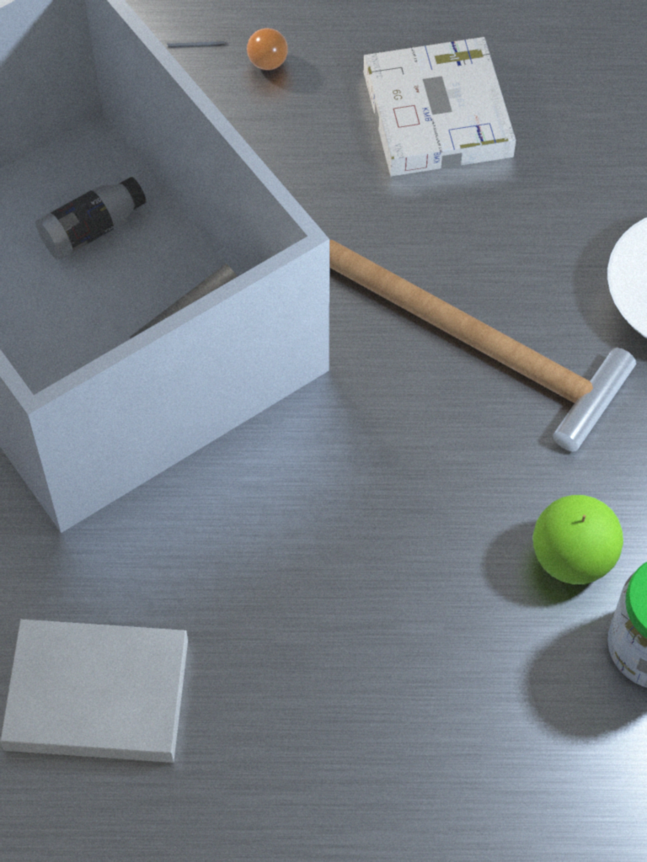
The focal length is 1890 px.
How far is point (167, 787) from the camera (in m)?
1.608
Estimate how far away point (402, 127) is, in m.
1.913
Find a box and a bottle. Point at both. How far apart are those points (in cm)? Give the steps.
Box: pixel (95, 690), depth ≈ 162.4 cm
Bottle: pixel (89, 216), depth ≈ 184.2 cm
Difference across the image ≈ 43.5 cm
Depth difference = 184.2 - 162.4 = 21.8 cm
Distance = √(difference across the image² + depth difference²) = √(43.5² + 21.8²) = 48.7 cm
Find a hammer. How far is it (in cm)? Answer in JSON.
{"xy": [498, 345], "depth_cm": 179.4}
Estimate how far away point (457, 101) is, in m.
1.929
